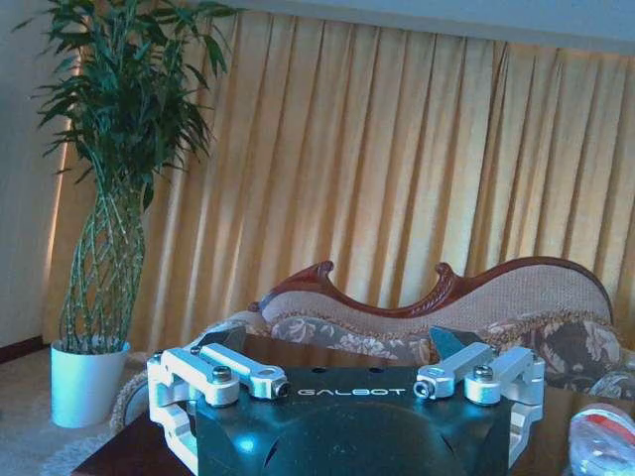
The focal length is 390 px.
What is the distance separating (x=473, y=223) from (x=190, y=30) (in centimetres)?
194.7

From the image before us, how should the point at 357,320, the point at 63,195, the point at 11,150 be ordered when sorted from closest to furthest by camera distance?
the point at 357,320
the point at 11,150
the point at 63,195

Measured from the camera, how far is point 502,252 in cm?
241.4

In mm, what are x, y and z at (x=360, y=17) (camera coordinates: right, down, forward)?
(248, -1352, 2323)

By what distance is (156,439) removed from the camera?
0.36 metres

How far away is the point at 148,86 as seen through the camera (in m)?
1.73

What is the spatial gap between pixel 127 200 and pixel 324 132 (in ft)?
4.01

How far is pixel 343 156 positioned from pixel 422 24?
35.02 inches

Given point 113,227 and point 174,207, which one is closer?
point 113,227

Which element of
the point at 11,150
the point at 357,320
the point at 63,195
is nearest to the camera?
the point at 357,320

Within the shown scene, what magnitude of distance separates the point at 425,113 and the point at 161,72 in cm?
151.0

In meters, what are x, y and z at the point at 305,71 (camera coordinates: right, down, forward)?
(-0.089, -1.076, 2.444)

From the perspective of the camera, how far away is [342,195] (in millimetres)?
2432

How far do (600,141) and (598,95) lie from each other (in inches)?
10.98

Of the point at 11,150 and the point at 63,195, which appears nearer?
the point at 11,150

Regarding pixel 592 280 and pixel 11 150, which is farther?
pixel 11 150

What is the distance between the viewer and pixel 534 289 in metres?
1.80

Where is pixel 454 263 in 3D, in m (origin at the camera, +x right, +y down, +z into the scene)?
(0.810, 0.121, 2.331)

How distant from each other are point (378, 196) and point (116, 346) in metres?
1.65

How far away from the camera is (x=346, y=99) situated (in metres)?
2.43

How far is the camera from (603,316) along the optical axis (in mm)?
1765

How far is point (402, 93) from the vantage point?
240.6 centimetres

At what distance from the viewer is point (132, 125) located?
174.3 cm
